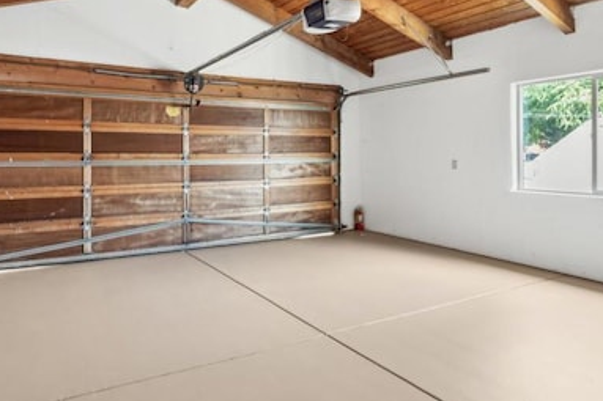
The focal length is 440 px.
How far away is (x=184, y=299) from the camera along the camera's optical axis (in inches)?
143

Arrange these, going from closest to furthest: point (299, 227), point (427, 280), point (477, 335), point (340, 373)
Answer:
point (340, 373)
point (477, 335)
point (427, 280)
point (299, 227)

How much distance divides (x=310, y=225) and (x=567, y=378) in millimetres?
4177

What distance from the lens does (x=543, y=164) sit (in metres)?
4.94

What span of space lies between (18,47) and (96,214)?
197 cm

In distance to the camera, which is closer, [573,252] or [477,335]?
[477,335]

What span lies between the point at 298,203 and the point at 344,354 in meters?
3.78

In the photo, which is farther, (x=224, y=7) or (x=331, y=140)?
(x=331, y=140)

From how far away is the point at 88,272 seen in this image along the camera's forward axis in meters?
4.34

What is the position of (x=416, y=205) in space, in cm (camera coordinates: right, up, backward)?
(154, -3, -620)

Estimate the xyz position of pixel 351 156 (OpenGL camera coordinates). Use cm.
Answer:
(75, 71, -688)

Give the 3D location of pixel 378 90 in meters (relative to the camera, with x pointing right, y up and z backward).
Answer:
(1.08, 1.60, -6.27)

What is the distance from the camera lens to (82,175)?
469cm

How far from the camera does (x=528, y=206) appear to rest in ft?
16.3

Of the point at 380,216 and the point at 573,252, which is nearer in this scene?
the point at 573,252

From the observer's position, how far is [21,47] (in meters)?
4.15

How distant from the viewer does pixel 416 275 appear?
179 inches

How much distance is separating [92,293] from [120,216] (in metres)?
1.44

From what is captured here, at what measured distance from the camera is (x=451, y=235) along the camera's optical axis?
5811 mm

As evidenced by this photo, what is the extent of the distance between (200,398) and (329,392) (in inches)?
25.4

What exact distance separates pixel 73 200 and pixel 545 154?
5.16 meters

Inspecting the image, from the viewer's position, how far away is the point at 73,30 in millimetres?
4442

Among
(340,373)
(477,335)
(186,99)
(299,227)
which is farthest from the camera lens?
(299,227)
